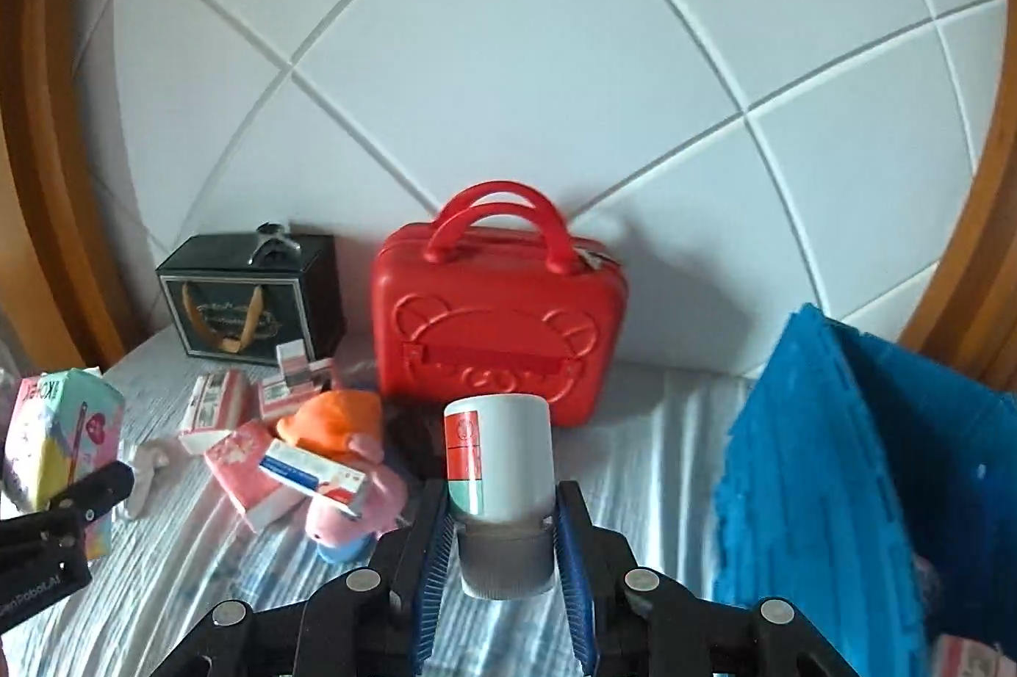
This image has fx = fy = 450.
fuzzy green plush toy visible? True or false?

false

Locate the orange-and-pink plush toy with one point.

(342,431)

